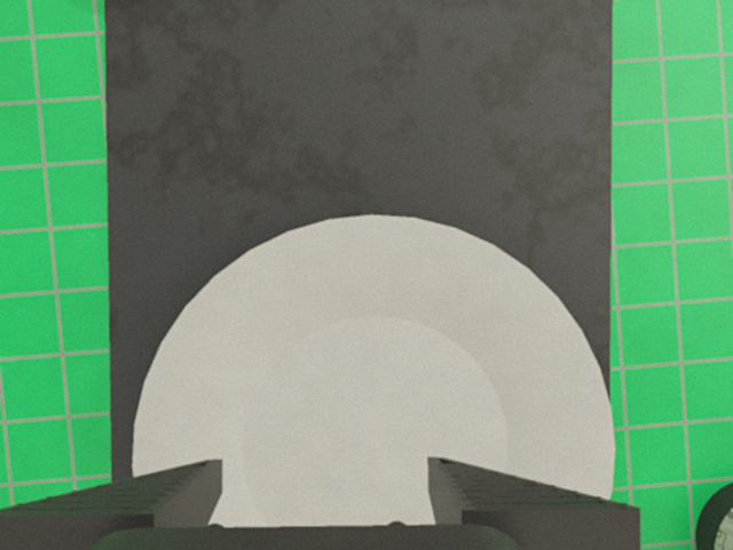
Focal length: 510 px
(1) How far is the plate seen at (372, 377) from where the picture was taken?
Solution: 26.4 centimeters or so.
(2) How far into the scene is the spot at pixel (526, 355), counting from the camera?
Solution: About 26.0 centimeters.
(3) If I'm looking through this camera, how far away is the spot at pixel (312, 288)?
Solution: It's roughly 25.6 centimeters from the lens.
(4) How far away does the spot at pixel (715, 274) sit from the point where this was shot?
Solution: About 27.5 centimeters from the camera.
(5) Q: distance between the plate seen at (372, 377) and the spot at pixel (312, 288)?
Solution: It's about 5.6 centimeters.
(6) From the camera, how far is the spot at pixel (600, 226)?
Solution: 27.1 centimeters or so.
